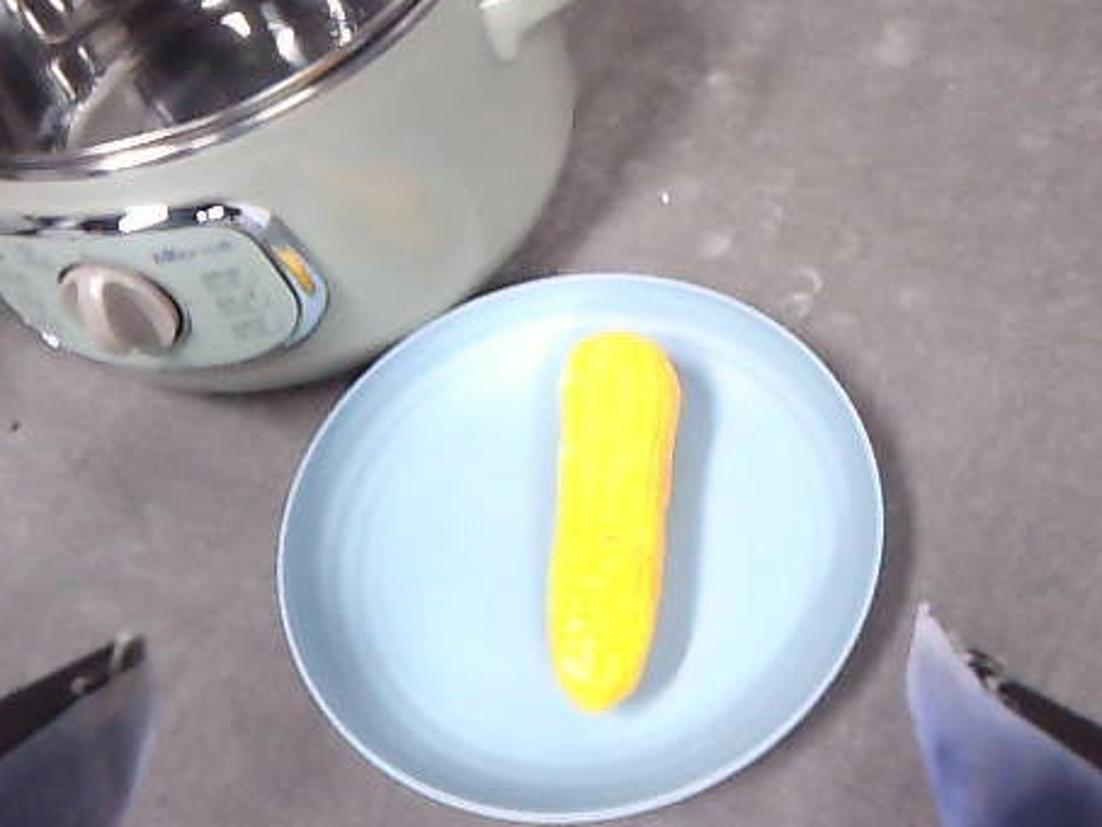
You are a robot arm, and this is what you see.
If you number the objects in this photo along a horizontal line so that the yellow corn gets a larger number than the knob, do you start counting from the left or right?
=> left
If you packed items into a bag while scanning the picture left to right, would the yellow corn go in after the knob?
=> yes
If a lidar swept both from the same distance, which of the plate at column 416, row 537 or the knob would it hit with more beams?
=> the plate
